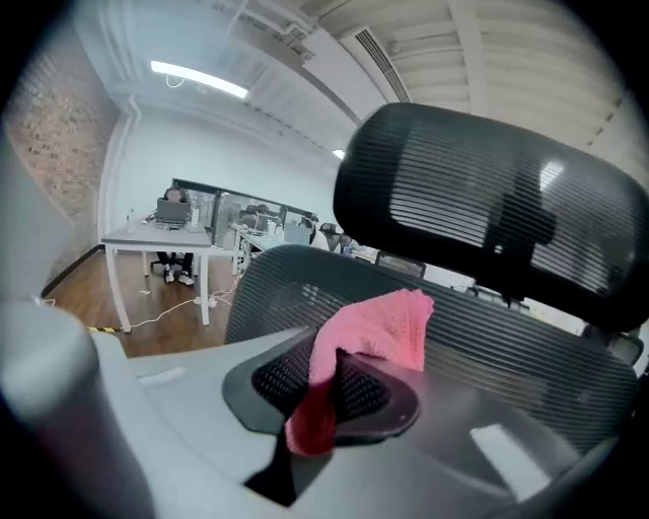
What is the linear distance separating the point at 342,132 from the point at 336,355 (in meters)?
3.294

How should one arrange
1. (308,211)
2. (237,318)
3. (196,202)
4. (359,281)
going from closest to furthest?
(359,281)
(237,318)
(196,202)
(308,211)

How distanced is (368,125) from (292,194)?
371.1 centimetres

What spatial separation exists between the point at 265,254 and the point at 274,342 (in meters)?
0.100

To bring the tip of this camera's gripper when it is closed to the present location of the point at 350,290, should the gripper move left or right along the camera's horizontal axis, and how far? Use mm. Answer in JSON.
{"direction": "right", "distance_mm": 26}

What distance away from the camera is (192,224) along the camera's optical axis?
1320 millimetres

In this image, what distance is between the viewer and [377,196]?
4.34 inches

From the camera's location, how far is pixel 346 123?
6.029 ft

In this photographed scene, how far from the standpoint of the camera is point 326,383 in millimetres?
83

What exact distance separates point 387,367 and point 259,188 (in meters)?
3.487

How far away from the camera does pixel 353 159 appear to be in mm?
104

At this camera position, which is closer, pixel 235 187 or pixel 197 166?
pixel 197 166

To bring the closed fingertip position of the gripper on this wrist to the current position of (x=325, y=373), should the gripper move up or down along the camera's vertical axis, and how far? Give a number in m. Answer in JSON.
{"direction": "down", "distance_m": 0.025}

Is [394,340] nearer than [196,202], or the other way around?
[394,340]

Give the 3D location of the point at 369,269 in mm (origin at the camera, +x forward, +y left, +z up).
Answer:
(116, -34, -11)

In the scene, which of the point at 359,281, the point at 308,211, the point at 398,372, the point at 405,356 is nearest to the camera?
the point at 398,372

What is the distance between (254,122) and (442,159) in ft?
10.185

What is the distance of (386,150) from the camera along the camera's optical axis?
98mm

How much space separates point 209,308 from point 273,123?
3045 mm

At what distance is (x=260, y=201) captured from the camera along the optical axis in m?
3.045

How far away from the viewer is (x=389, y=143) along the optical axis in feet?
0.315

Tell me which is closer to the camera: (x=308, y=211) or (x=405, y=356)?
(x=405, y=356)

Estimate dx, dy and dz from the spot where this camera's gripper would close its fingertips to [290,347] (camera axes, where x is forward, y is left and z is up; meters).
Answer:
(-0.033, 0.012, 0.003)

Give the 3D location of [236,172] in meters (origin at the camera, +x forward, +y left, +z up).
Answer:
(2.478, 1.712, 1.575)

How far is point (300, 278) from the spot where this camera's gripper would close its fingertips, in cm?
4.5

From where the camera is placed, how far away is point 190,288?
1442 mm

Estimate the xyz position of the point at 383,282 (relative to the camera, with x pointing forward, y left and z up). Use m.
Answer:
(0.109, -0.043, -0.021)
